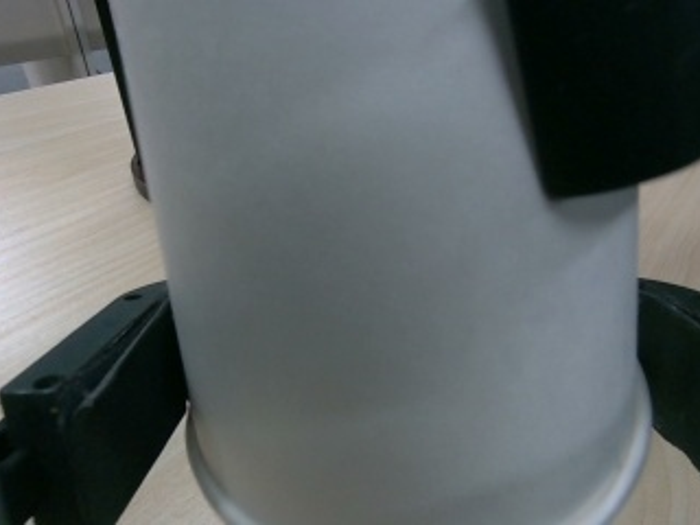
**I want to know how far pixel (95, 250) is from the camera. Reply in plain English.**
Looking through the camera, pixel (95, 250) is about 10 in away.

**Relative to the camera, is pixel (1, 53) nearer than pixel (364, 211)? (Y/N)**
N.

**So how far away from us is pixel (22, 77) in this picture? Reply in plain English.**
Seen from the camera, pixel (22, 77) lies at a depth of 49 in.

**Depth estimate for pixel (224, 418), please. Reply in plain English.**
Looking through the camera, pixel (224, 418) is about 3 in away.

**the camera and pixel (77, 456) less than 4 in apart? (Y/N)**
Y.

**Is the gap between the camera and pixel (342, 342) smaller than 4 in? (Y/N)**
Y.

